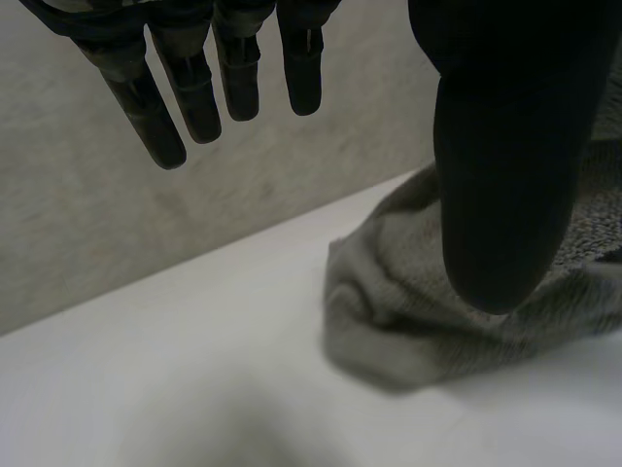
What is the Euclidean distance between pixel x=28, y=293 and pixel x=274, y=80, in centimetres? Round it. 53
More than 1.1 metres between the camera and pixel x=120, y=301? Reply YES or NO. NO
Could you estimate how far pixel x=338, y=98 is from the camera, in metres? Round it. 0.80
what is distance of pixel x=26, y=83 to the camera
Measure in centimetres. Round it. 51
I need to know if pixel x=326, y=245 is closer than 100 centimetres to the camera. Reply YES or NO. YES
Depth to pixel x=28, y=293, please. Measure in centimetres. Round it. 54
